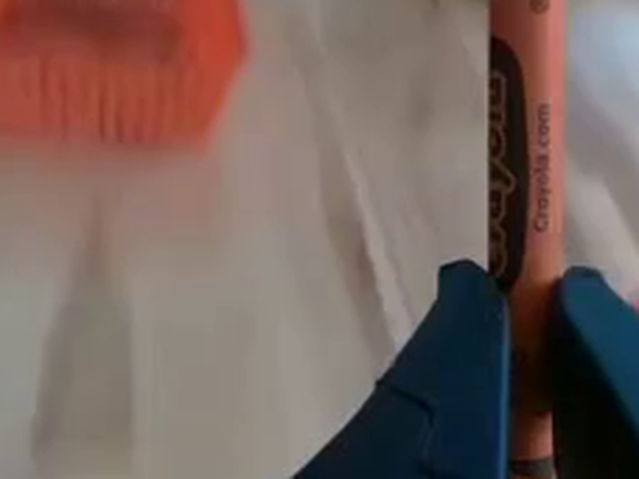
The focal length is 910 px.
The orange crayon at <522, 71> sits 9.5cm from the camera.
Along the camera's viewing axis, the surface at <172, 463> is 30.3cm out.
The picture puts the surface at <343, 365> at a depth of 34.0cm.
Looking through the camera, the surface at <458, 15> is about 53.2cm away.
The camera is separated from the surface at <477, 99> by 47.4cm.
